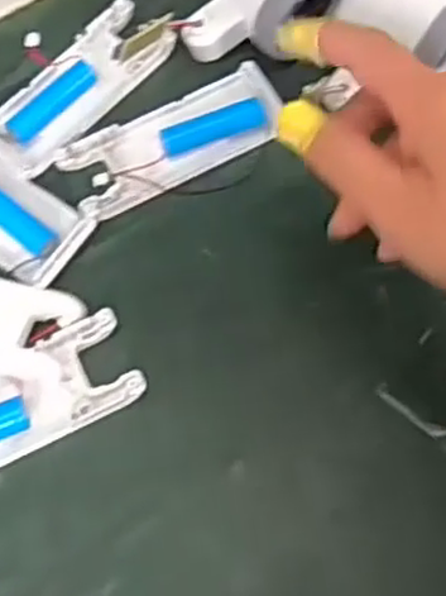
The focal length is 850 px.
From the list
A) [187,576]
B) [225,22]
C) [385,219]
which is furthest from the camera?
[225,22]

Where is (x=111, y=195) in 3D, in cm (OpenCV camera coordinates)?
(-5.0, -4.7, 37.8)

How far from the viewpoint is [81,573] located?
0.33 metres

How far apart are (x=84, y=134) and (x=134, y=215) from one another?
0.05 meters

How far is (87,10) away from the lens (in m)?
0.42

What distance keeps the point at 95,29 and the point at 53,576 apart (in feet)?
0.82

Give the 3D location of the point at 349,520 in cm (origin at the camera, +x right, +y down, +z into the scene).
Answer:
(4.8, 8.4, 34.1)

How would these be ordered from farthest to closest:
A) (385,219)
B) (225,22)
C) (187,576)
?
(225,22) > (187,576) > (385,219)

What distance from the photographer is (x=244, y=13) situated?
38.2 centimetres

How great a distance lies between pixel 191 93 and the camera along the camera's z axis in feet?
1.32

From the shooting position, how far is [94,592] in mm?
332

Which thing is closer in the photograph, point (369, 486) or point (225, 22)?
point (369, 486)

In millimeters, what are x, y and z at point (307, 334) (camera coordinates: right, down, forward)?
(35, 14, 361)

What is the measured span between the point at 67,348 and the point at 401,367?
139 millimetres

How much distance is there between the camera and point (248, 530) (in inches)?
13.35

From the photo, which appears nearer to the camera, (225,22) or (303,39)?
(303,39)

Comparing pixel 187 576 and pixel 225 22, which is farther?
pixel 225 22

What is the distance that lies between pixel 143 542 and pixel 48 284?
11.2 centimetres

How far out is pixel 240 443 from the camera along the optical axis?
1.146ft

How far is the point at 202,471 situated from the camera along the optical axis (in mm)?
345

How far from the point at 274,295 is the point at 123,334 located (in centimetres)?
6.7

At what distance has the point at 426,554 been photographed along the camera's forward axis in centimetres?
33.8

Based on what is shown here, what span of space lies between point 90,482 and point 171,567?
1.74 inches
